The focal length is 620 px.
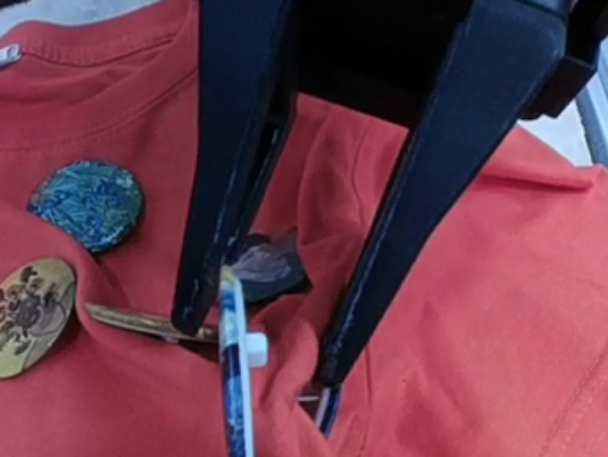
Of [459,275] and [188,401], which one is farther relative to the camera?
[459,275]

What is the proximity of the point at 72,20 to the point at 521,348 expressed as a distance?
0.24 metres

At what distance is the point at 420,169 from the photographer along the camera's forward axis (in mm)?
105

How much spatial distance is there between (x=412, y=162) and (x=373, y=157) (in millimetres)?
108

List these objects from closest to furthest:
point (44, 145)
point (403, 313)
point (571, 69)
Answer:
point (571, 69)
point (403, 313)
point (44, 145)

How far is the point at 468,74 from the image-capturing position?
0.338 ft

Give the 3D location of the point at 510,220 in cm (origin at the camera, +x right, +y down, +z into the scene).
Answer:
(8.1, -0.2, 23.4)

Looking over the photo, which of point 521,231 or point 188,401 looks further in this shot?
point 521,231

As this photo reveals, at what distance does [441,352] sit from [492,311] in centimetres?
2.5

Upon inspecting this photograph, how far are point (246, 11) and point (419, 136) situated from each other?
38 mm

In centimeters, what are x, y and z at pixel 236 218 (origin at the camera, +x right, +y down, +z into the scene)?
(-1.3, -0.2, 12.0)

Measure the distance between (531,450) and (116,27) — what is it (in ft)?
0.79

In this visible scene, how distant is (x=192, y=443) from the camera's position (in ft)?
0.55

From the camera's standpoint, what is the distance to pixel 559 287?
0.727ft

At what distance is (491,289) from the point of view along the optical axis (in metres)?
0.22

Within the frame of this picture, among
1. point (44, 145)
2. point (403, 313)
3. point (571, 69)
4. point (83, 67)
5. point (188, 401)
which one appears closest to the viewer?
point (571, 69)

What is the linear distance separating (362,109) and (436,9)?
40 mm

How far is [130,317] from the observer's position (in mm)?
179

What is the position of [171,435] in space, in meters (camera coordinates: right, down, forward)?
(-0.037, 0.060, 0.169)

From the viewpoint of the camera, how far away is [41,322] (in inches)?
7.17

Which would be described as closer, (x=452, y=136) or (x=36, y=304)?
(x=452, y=136)

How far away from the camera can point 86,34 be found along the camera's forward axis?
0.26 m

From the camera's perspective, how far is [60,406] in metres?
0.17
